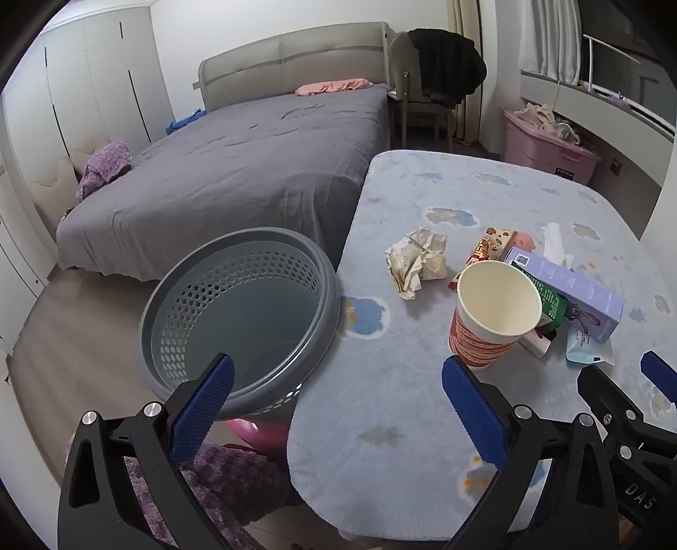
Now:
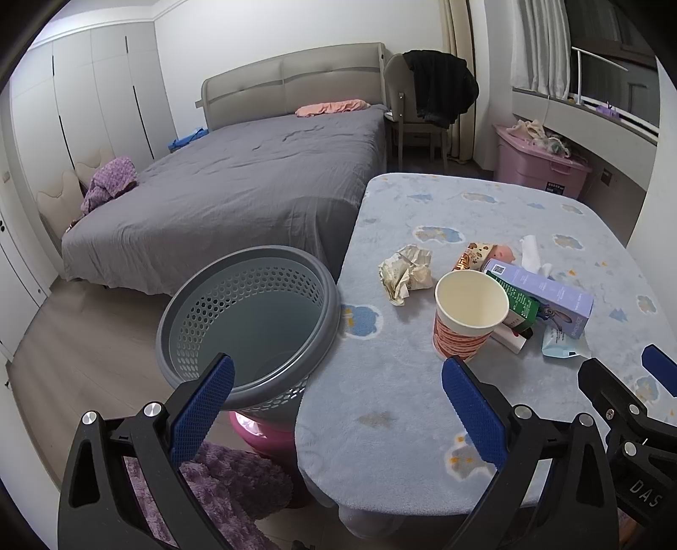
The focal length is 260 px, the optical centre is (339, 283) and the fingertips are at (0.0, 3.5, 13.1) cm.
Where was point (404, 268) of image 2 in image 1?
[415, 255]
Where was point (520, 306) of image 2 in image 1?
[548, 305]
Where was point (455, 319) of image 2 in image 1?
[481, 323]
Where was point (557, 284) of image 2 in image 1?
[584, 280]
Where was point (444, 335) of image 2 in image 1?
[465, 340]
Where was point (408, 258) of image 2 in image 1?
[419, 243]
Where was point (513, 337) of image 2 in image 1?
[537, 339]
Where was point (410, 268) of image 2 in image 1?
[422, 255]
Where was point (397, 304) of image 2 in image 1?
[408, 297]
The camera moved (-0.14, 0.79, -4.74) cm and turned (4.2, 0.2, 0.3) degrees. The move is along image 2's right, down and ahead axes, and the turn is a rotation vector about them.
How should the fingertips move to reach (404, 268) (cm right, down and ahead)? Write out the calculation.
Same point in image 1: (415, 255)
Lens distortion: small
Corrected for the turn = (415, 255) rotated by (-4.2, -0.2, -0.3) degrees = (414, 274)
Disparity in x = 414 - 404 = 10 px
Pixels from centre = 414 - 339 = 75 px
Depth = (focal length * move right - pixels from centre * move ahead) / disparity = (260 * (-0.14) - 75 * (-4.74)) / 10 = (-36.4 - (-355.5)) / 10 = 319.1 / 10 = 31.9 cm
Right of the camera ~ 8.3 cm
Down from the camera ~ -1.9 cm
From the fingertips = (right, down, depth) - fingertips = (8.3, -1.9, 31.9) - (0.0, 3.5, 13.1) = (8.3, -5.4, 18.8) cm
Between the fingers? no
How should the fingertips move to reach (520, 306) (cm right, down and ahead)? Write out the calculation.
Same point in image 1: (548, 305)
Lens distortion: too large to triangulate
Depth ~ 23.1 cm
Right of the camera ~ 19.7 cm
Down from the camera ~ 2.5 cm
From the fingertips = (right, down, depth) - fingertips = (19.7, 2.5, 23.1) - (0.0, 3.5, 13.1) = (19.7, -1.0, 10.0) cm
Between the fingers? no
